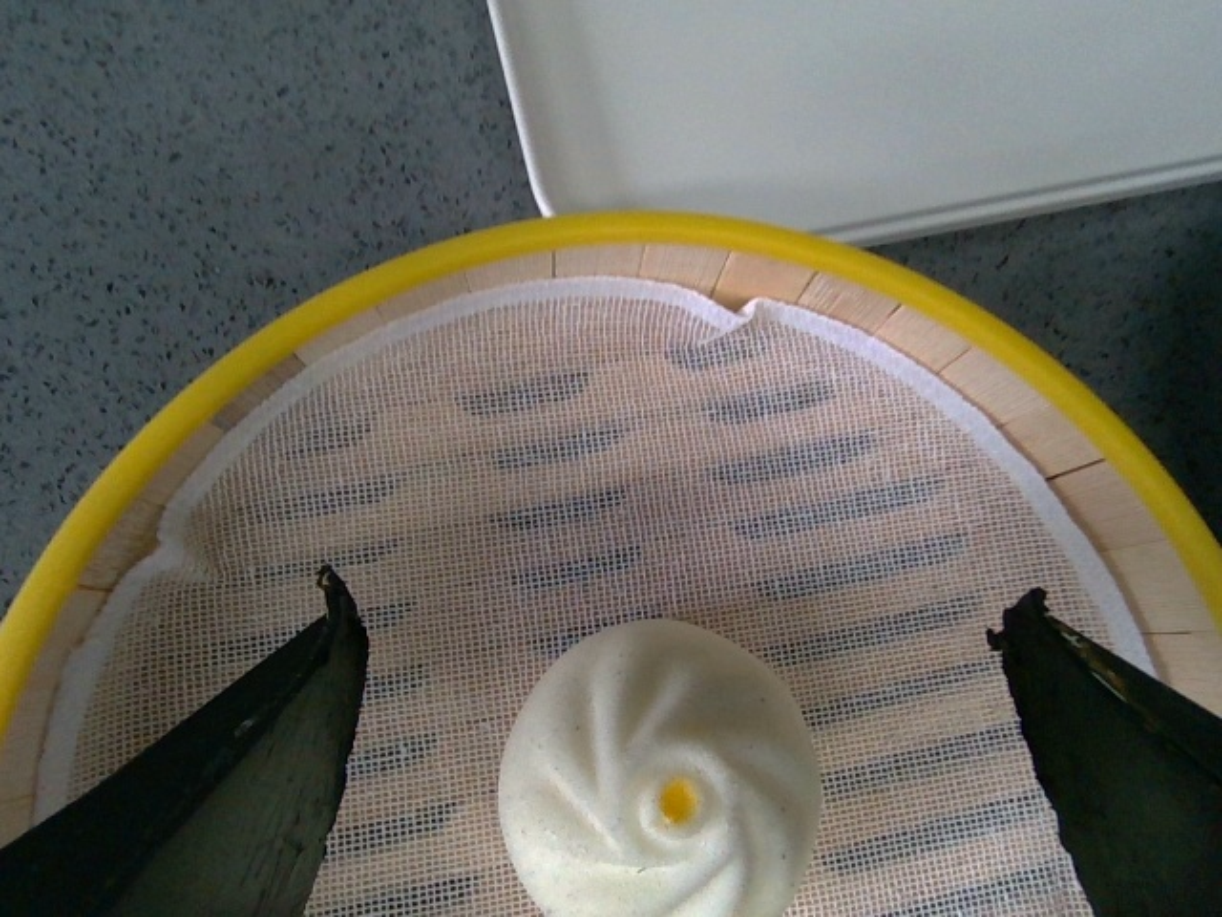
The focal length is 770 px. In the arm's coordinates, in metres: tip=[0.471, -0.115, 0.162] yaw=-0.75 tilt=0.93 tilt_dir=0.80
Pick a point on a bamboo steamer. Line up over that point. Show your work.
Bamboo steamer: at (764, 239)
Going straight down, the gripper lands at: (655, 663)
Offset right in the picture ≈ 0.020 m
Offset up in the picture ≈ 0.076 m
Picture right, in the arm's axes = (cos(yaw), sin(yaw)) = (cos(-0.75), sin(-0.75)) = (0.732, -0.682)
Picture up, in the arm's axes = (-sin(yaw), cos(yaw)) = (0.682, 0.732)
Move = offset right · picture right + offset up · picture up = 0.020 · (0.732, -0.682) + 0.076 · (0.682, 0.732) = (0.066, 0.042) m
Goal = tip + move = (0.471, -0.115) + (0.066, 0.042) = (0.537, -0.073) m
Length of the move = √(0.066² + 0.042²) = 0.078 m
Lined up to begin with (within 0.02 m)? 0.078 ≥ 0.02, so no
